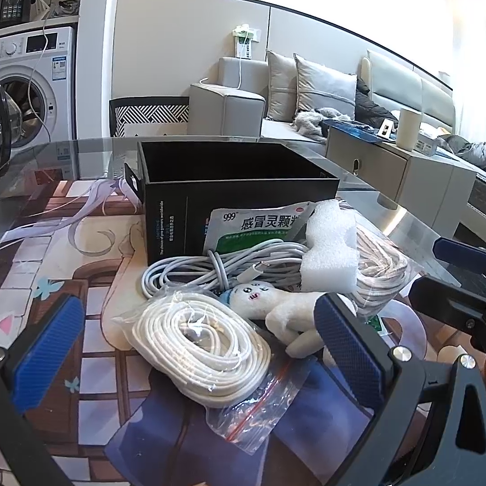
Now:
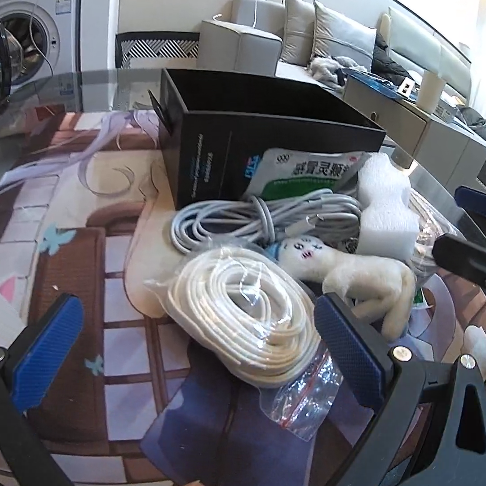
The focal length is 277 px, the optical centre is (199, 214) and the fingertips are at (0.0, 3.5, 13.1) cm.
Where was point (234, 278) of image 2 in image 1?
[185, 317]
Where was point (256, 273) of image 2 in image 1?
[206, 312]
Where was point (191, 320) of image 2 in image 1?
[148, 349]
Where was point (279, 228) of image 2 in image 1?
[234, 277]
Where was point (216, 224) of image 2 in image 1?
[179, 276]
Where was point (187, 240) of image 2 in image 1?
[154, 290]
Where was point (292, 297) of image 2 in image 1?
[237, 331]
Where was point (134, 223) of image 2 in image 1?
[112, 276]
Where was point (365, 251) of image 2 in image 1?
[308, 289]
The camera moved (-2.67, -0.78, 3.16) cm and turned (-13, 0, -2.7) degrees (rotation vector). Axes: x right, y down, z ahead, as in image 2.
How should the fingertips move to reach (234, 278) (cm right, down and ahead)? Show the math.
In image 1: (185, 317)
Lens distortion: small
With the camera's turn undone = (185, 317) rotated by (13, 0, 2.7) degrees = (183, 249)
Disparity in x = 183 − 234 = -51 px
Pixels from centre = 183 − 199 = -16 px
Depth = (focal length × move right − pixels from centre × move ahead) ÷ disparity = (277 × (-2.67) − (-16) × 3.16) ÷ (-51) = (-739.59 − (-50.56)) ÷ (-51) = -689.03 ÷ (-51) = 13.5 cm
Right of the camera = (x − centre x) × depth ÷ focal length = (234 − 199) × 13.5 ÷ 277 = 1.7 cm
Down from the camera = (y − centre y) × depth ÷ focal length = (278 − 214) × 13.5 ÷ 277 = 3.1 cm
Offset = (right, down, depth) − fingertips = (1.7, 3.1, 13.5) − (0.0, 3.5, 13.1) = (1.7, -0.4, 0.4) cm
Between the fingers? yes
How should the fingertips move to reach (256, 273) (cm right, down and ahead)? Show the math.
In image 1: (206, 312)
Lens distortion: small
With the camera's turn undone = (206, 312) rotated by (13, 0, 2.7) degrees = (203, 246)
Disparity in x = 203 − 256 = -53 px
Pixels from centre = 203 − 199 = 4 px
Depth = (focal length × move right − pixels from centre × move ahead) ÷ disparity = (277 × (-2.67) − 4 × 3.16) ÷ (-53) = (-739.59 − 12.64) ÷ (-53) = -752.23 ÷ (-53) = 14.2 cm
Right of the camera = (x − centre x) × depth ÷ focal length = (256 − 199) × 14.2 ÷ 277 = 2.9 cm
Down from the camera = (y − centre y) × depth ÷ focal length = (273 − 214) × 14.2 ÷ 277 = 3.0 cm
Offset = (right, down, depth) − fingertips = (2.9, 3.0, 14.2) − (0.0, 3.5, 13.1) = (2.9, -0.5, 1.1) cm
Between the fingers? maybe
